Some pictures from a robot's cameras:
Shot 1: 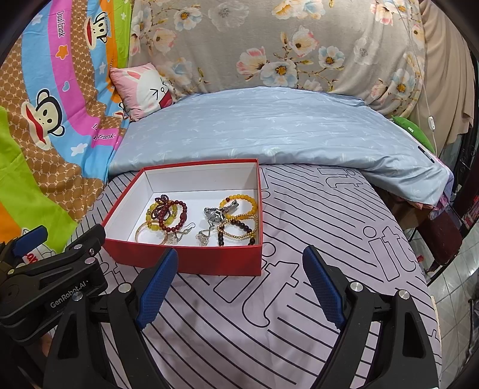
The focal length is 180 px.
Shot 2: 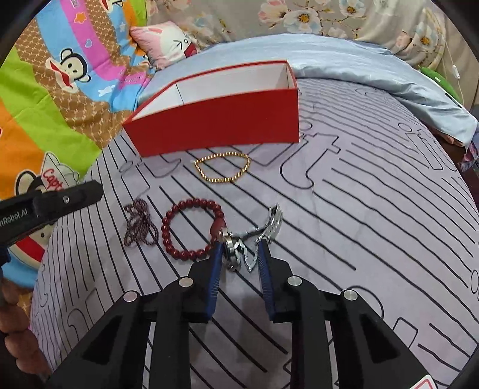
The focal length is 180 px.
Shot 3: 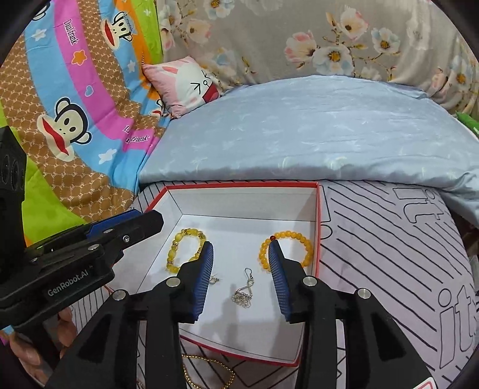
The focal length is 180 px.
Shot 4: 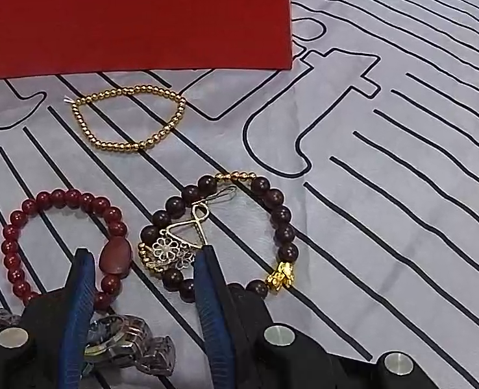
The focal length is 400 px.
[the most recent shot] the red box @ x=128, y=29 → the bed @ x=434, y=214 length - 172 millimeters
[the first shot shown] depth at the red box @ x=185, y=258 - 196 millimeters
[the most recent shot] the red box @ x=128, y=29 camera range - 192 millimeters
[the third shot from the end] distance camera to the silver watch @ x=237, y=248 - 132 millimeters
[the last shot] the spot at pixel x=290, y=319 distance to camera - 139 millimeters
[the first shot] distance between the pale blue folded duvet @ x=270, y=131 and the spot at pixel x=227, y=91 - 680 millimeters
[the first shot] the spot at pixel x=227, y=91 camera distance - 968 millimeters
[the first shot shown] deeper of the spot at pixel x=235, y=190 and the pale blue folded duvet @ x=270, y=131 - the pale blue folded duvet @ x=270, y=131
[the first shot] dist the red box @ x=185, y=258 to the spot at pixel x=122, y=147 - 521 millimeters
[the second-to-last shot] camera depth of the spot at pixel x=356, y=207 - 230 millimeters
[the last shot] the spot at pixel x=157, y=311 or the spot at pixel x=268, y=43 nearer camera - the spot at pixel x=157, y=311
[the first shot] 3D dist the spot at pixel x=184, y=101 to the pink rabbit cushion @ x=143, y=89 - 266 millimeters
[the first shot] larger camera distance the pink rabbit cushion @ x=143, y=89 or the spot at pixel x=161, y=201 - the pink rabbit cushion @ x=143, y=89
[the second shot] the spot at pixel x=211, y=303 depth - 62 millimeters
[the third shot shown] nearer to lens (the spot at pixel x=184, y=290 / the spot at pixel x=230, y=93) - the spot at pixel x=184, y=290
